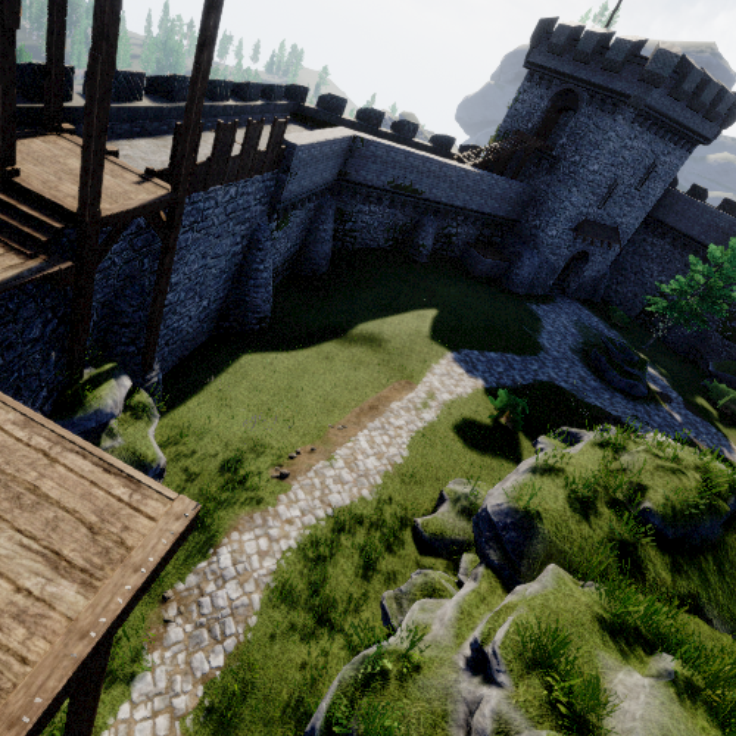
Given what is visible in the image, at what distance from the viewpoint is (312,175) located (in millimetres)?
22430

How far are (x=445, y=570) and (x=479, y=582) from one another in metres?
4.09

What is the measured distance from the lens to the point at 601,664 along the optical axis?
303 inches

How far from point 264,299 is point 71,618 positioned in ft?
60.5

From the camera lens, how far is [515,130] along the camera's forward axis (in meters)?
36.4

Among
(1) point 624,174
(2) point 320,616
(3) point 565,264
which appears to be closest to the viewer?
(2) point 320,616

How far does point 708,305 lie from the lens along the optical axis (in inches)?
1252

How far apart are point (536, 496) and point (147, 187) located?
1155cm

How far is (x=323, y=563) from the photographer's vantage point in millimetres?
12143

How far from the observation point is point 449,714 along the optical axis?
7411mm

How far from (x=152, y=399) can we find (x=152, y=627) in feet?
23.6

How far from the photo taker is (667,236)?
41.2m

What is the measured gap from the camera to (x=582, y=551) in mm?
9972

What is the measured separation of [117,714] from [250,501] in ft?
17.1

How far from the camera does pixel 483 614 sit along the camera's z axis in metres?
9.05

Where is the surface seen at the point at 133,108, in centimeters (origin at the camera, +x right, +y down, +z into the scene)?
(-783, -866, 1459)

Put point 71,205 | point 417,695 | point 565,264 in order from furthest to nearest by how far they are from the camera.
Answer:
point 565,264 > point 71,205 > point 417,695

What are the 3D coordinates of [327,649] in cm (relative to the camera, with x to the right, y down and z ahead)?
(-92, 606, 1077)

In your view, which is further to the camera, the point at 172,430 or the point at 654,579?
the point at 172,430

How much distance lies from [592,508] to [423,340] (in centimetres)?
1443

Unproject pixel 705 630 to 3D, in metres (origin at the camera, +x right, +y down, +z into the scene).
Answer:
(6.29, 4.86, 9.64)

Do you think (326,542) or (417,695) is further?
(326,542)

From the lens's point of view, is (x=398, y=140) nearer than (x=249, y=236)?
No
